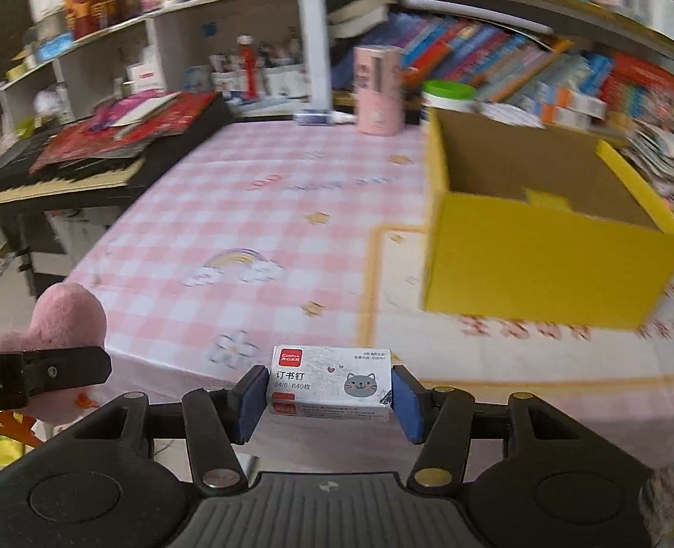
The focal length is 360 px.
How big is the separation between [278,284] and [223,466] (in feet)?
0.947

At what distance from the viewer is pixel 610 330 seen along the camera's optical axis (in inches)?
11.00

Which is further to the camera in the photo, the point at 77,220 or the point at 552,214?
the point at 77,220

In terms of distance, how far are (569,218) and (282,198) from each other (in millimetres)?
349

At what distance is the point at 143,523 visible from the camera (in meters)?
0.039

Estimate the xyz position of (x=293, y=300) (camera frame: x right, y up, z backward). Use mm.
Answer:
(-40, -24, -328)

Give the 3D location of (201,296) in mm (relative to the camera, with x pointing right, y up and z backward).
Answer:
(-132, -22, -335)

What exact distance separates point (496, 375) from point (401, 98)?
1.699ft

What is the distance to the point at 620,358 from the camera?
0.837 feet

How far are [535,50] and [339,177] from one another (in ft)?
1.801

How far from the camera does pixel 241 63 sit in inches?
32.47

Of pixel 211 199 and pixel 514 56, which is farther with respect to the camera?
pixel 514 56

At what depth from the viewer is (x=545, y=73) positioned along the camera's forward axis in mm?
599

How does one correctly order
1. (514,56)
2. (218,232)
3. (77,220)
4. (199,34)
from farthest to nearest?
(77,220)
(199,34)
(514,56)
(218,232)

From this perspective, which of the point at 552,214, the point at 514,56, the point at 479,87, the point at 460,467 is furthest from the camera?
the point at 479,87

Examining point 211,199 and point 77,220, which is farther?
point 77,220

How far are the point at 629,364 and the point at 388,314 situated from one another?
9.62 inches

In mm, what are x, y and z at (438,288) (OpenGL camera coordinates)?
(84, -12, -290)

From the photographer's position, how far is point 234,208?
455mm

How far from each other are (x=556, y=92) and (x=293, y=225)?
0.627 meters

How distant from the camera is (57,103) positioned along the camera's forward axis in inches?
33.06

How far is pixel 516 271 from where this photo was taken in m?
0.261

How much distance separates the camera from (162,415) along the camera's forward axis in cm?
7.9
